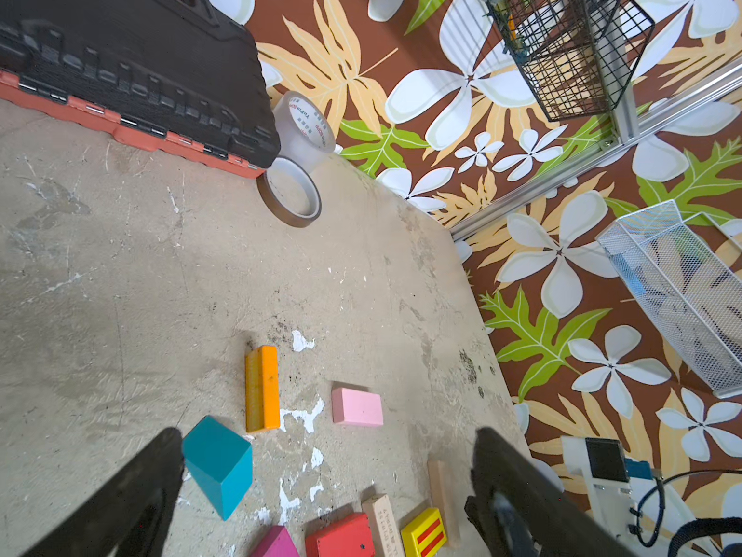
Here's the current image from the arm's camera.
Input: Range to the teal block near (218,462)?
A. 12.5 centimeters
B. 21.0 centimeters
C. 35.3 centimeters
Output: B.
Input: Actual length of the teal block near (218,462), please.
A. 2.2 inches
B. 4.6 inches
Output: A.
